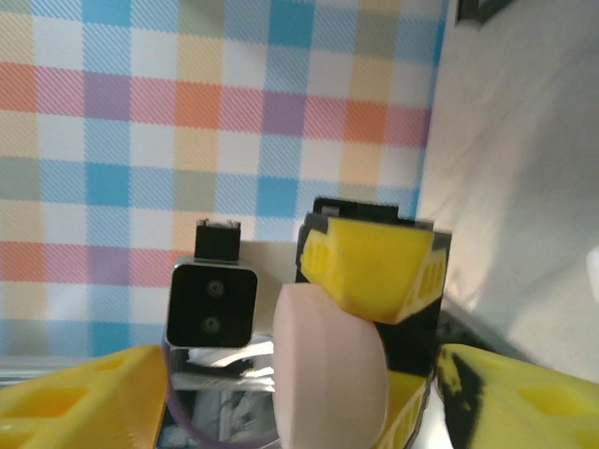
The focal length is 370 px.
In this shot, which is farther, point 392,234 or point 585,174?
point 585,174

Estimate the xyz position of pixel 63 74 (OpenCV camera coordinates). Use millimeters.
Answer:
(-447, -292, 702)

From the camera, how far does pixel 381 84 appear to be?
0.770m

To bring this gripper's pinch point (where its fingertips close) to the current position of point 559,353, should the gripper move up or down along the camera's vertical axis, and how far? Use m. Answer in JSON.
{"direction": "down", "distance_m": 0.106}

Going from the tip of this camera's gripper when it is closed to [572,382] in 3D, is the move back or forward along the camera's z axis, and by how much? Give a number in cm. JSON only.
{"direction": "back", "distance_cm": 2.4}

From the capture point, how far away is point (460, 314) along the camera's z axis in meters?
0.595

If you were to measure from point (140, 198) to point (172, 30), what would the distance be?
338mm

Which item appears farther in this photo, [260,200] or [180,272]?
[260,200]

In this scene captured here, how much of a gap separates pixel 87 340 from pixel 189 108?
56.0cm

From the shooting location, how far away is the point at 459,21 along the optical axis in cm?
57.3

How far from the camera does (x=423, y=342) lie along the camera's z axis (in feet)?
0.579

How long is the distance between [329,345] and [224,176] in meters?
0.715

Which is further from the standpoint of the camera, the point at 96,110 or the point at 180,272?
the point at 96,110

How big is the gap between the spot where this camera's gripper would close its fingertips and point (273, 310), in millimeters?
100

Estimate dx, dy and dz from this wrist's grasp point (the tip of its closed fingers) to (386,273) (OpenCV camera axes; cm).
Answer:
(2.4, -2.2, 1.0)

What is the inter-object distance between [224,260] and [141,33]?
0.696 meters

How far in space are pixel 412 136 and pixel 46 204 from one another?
0.782 meters

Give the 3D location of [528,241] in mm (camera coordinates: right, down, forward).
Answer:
(294, 20, 461)

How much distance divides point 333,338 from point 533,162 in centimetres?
48.3

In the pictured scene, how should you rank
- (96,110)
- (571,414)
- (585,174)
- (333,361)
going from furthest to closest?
(96,110) → (585,174) → (333,361) → (571,414)

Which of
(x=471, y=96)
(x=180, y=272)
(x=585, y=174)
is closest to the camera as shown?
(x=180, y=272)

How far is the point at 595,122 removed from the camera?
37.9 cm

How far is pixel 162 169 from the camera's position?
0.757 meters

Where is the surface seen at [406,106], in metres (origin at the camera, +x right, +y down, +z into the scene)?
(0.239, -0.256, 0.784)

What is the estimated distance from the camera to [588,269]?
1.235 ft

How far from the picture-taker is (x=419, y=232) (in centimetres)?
11.0

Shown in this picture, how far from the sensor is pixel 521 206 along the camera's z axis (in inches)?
18.72
